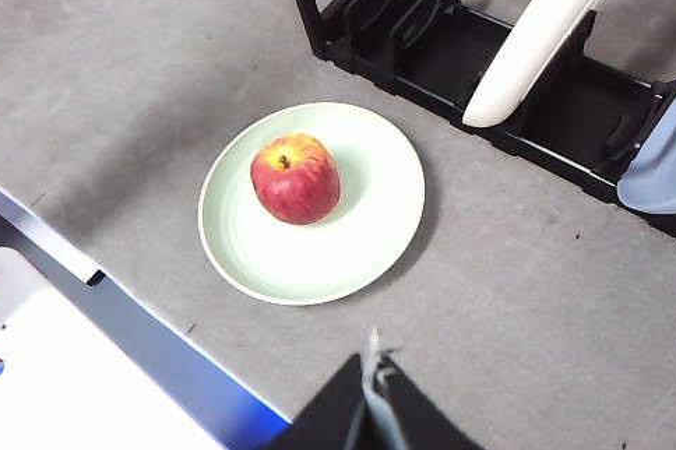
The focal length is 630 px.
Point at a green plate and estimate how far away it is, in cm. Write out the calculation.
Location: (363, 225)
Endpoints: (199, 203), (422, 203)
Size in pixels = 422 - 199 = 223 px
Actual size: about 19.7 cm
Distance from the camera = focal length * actual size / size in pixels = 630 * 19.7 / 223 = 55.7 cm
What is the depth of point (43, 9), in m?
0.737
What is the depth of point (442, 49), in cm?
61.4
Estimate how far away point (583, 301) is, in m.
0.495
